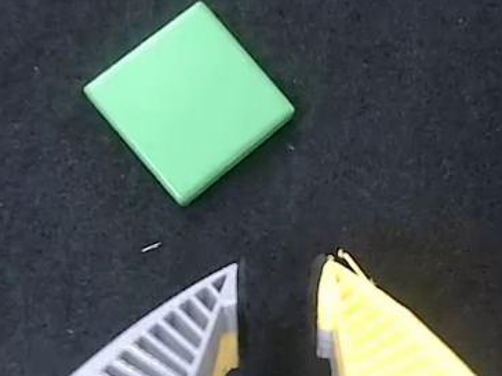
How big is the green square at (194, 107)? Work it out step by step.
True size ≈ 3.4 cm
Edges: (140, 43), (240, 160)
Size in the image = sqrt((240 - 140)^2 + (160 - 43)^2) = 154 px
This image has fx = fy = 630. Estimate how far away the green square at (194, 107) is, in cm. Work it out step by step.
Distance from the camera = focal length * true size / size in the image = 630 * 3.4 / 154 = 13.9 cm
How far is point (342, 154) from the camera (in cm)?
14.9
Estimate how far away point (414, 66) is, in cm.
15.4
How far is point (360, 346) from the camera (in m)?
0.107
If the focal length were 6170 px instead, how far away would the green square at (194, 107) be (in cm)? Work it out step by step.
Distance from the camera = focal length * true size / size in the image = 6170 * 3.4 / 154 = 136.2 cm
